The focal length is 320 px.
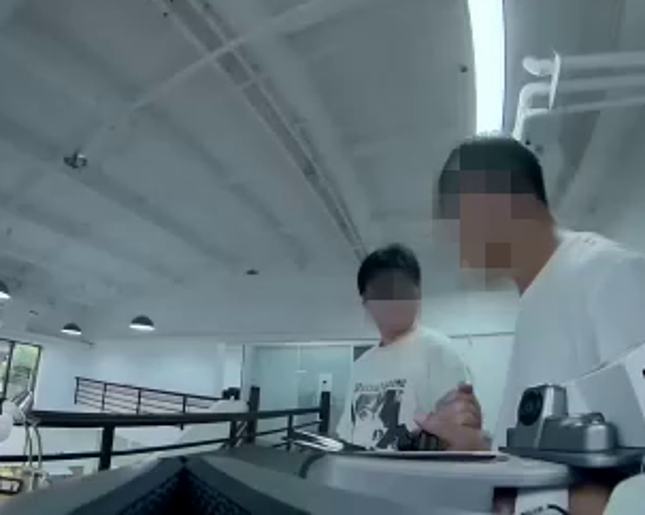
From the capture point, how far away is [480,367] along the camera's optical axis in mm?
5118

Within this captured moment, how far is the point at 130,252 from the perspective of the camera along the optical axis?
208.39 inches

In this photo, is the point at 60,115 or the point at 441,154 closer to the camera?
the point at 60,115

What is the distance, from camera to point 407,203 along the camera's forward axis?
4497mm

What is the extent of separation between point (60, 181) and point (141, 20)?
102.90 inches

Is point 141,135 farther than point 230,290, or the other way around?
point 230,290

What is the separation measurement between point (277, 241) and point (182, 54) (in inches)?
137.55

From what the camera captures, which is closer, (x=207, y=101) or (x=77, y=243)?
(x=207, y=101)

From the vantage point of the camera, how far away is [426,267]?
6.021m

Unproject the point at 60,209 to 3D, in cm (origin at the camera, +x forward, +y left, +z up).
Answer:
(374.8, 379.4, 88.7)

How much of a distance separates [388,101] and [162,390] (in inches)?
246.98

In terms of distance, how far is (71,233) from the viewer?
4.258 metres

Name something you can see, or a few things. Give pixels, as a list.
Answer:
- lamp (9, 424)

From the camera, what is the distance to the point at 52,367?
5.129 m

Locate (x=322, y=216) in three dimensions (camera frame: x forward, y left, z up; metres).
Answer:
(4.809, -0.009, 0.591)

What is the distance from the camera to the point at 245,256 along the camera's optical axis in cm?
588.8

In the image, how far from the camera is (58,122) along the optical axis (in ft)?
8.082

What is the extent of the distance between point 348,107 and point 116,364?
6470mm
